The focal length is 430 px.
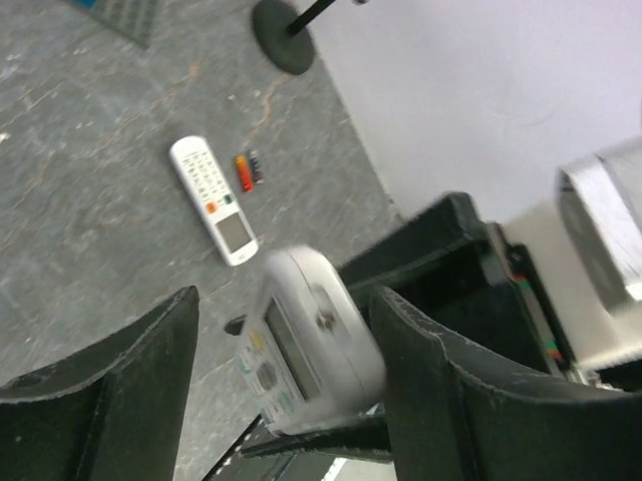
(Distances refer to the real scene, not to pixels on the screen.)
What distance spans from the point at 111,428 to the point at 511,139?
71.5cm

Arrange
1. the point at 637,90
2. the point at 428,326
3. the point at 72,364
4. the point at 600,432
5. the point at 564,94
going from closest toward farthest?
the point at 600,432 < the point at 72,364 < the point at 428,326 < the point at 637,90 < the point at 564,94

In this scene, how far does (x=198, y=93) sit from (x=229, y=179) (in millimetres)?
108

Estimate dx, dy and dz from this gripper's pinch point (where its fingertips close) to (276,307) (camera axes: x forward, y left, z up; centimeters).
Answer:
(-2.8, 0.0, 0.1)

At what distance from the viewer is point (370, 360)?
0.112 m

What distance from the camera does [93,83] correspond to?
404mm

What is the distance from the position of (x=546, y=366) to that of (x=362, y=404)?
78mm

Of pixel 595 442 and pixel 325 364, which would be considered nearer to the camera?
pixel 595 442

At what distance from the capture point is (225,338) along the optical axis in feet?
1.485

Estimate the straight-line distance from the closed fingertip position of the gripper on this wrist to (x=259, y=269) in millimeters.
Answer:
365

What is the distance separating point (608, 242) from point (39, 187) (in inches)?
15.44

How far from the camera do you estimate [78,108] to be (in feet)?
1.272

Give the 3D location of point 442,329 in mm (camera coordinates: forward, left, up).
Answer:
(106, -29, -21)

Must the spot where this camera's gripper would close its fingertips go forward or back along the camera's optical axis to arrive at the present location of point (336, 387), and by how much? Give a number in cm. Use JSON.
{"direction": "back", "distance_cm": 4.0}

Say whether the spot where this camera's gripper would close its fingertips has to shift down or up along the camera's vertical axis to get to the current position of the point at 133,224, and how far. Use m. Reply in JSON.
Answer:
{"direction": "up", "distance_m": 0.035}

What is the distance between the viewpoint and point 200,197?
444 millimetres

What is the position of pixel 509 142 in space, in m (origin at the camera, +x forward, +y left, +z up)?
(0.684, -0.288, 0.151)

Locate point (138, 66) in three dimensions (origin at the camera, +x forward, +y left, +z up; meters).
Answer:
(0.446, 0.195, 0.186)

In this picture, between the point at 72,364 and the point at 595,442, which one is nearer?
the point at 595,442

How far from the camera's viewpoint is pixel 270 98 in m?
0.590

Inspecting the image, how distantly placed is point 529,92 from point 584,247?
1.898ft

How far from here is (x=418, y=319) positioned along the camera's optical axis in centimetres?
11.2

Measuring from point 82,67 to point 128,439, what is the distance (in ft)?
1.397

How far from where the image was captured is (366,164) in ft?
2.404

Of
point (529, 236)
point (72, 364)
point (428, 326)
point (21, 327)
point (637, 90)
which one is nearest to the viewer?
point (72, 364)

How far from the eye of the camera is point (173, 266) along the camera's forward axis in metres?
0.426

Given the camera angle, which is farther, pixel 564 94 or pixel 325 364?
pixel 564 94
